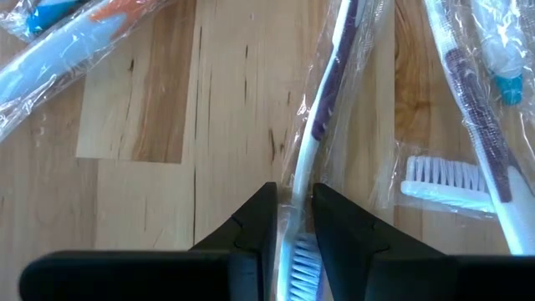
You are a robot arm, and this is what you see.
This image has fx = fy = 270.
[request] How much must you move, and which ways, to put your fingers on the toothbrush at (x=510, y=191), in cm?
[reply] 7.2 centimetres right, 1.2 centimetres up and 1.5 centimetres back from the fingertips.
